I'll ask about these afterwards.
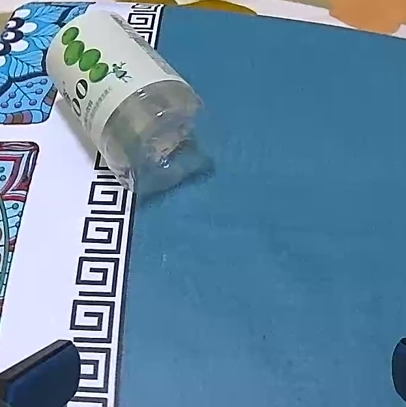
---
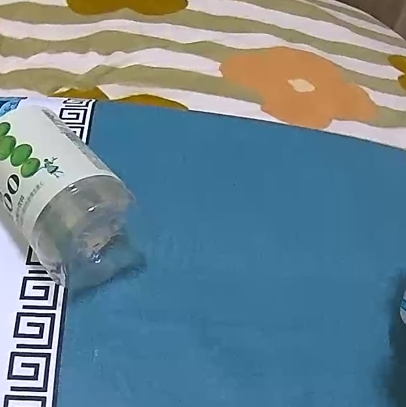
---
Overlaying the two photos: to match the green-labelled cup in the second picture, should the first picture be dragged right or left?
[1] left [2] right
1
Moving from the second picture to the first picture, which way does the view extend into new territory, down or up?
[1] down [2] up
1
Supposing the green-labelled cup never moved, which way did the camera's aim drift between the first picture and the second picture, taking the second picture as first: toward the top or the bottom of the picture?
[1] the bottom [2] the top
1
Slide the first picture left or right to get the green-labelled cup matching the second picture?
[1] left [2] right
1
